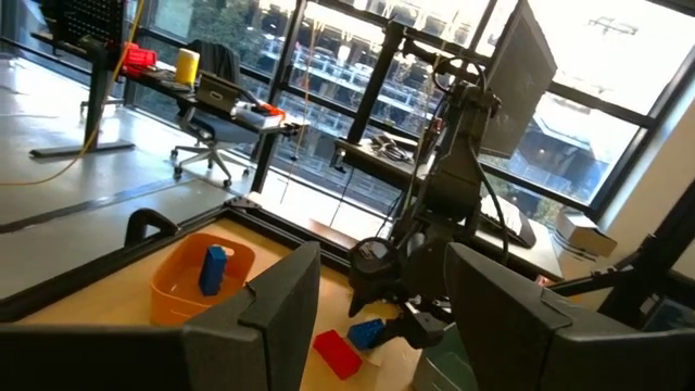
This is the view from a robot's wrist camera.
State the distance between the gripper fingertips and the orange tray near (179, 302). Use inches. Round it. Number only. 15
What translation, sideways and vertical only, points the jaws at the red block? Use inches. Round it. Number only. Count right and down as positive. (-1, 12)
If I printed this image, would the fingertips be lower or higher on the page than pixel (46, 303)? higher
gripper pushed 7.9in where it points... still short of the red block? yep
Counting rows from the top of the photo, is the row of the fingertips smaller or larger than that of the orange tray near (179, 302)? smaller
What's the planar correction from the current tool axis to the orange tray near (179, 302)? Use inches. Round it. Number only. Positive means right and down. (-8, 8)
